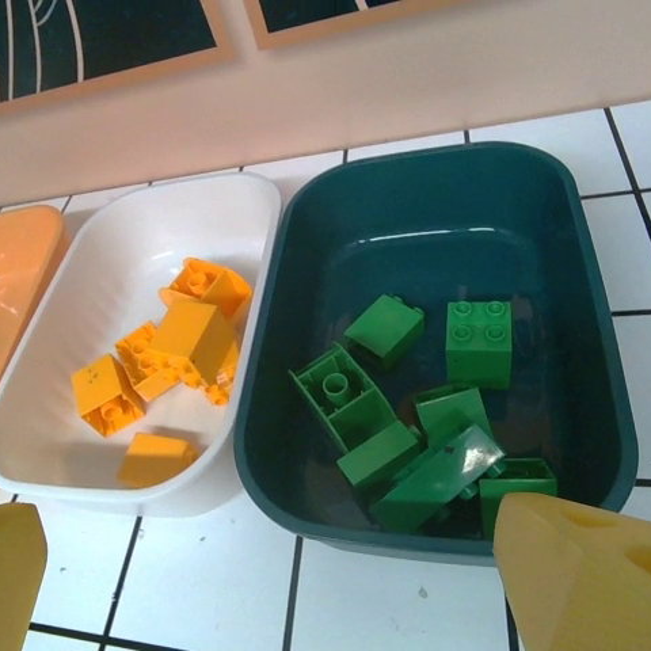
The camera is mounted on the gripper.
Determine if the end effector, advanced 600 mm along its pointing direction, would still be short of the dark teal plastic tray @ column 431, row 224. Nope.
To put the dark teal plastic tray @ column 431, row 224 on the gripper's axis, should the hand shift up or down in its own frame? Down.
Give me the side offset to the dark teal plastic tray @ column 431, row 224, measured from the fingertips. Right: 119 mm.
